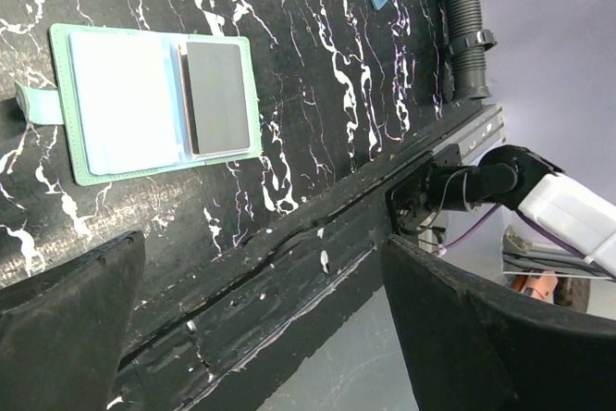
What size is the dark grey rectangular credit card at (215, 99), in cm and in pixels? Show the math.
True size ≈ 8.6 cm
Endpoints: (209, 42), (221, 152)
Apparent size = sqrt((221 - 209)^2 + (152 - 42)^2) = 111 px
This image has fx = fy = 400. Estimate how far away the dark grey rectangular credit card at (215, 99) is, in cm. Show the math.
Depth = focal length * true size / apparent size = 400 * 8.6 / 111 = 31.0 cm
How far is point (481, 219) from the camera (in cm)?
68.0
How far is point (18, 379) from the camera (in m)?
0.074
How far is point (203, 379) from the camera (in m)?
0.340
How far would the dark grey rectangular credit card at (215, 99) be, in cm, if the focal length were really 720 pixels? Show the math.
Depth = focal length * true size / apparent size = 720 * 8.6 / 111 = 55.8 cm
